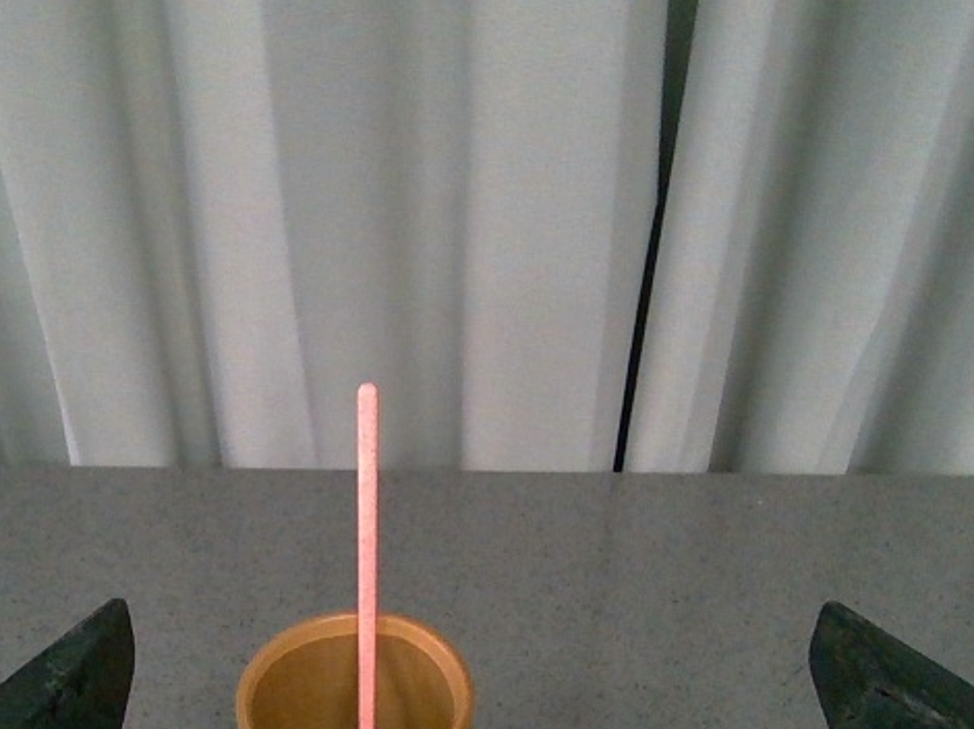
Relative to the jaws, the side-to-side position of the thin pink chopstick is 0.6 inches to the left.
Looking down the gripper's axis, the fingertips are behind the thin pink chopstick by 7.4 inches.
